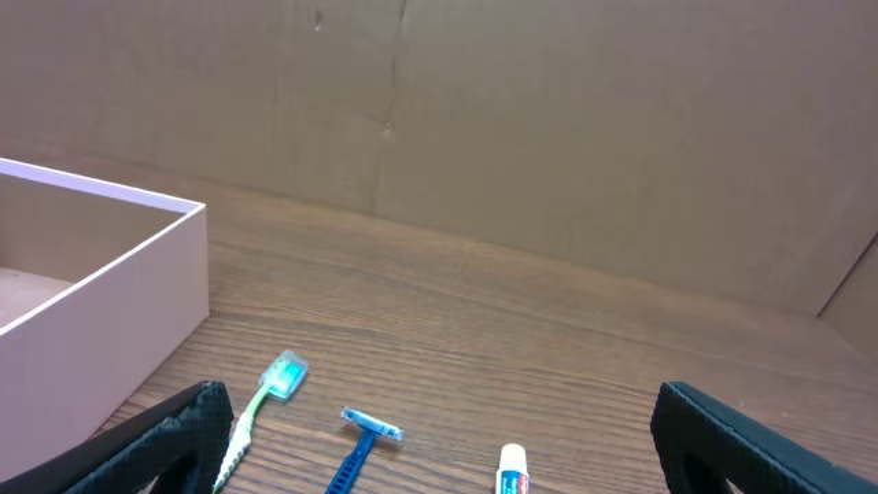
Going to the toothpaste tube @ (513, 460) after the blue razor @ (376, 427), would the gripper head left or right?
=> right
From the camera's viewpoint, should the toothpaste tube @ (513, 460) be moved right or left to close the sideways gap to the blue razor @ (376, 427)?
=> left
